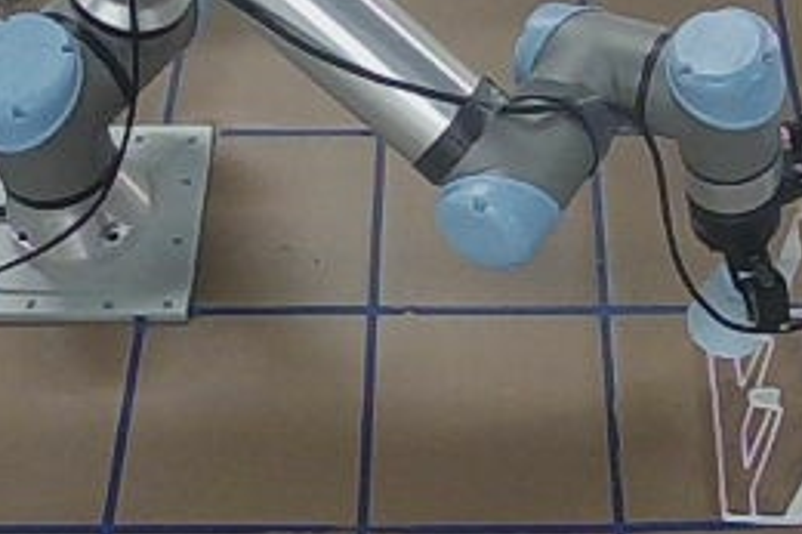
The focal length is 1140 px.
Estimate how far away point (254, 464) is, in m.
1.094
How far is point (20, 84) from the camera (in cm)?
102.0
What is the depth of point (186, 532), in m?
1.061
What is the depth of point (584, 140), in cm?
77.8
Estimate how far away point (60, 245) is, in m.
1.159
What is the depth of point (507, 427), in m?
1.115
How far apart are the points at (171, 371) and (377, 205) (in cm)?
28.7
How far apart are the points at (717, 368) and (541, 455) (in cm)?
20.1
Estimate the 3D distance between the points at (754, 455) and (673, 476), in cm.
7.8
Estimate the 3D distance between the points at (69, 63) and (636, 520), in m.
0.665
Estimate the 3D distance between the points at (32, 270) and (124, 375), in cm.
15.8
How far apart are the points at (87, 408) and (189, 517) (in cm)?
16.2
